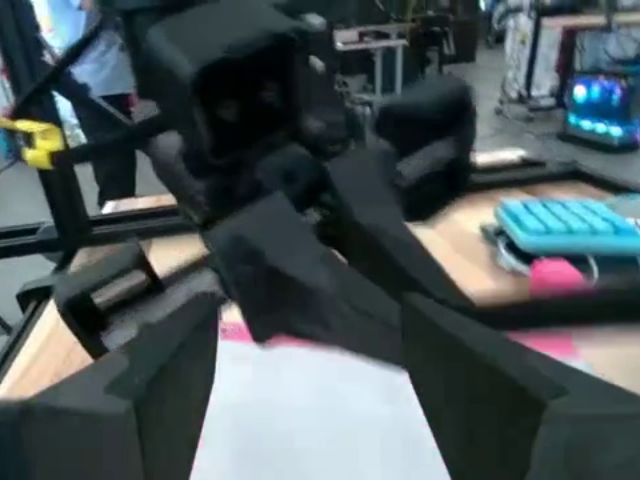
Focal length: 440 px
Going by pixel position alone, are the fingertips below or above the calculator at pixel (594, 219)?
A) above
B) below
B) below
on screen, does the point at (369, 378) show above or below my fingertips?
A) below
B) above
A) below
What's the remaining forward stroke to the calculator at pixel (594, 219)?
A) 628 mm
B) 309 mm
B) 309 mm
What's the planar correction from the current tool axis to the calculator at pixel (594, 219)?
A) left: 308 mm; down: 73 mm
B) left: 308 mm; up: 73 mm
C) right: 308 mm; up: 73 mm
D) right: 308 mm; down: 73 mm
D) right: 308 mm; down: 73 mm
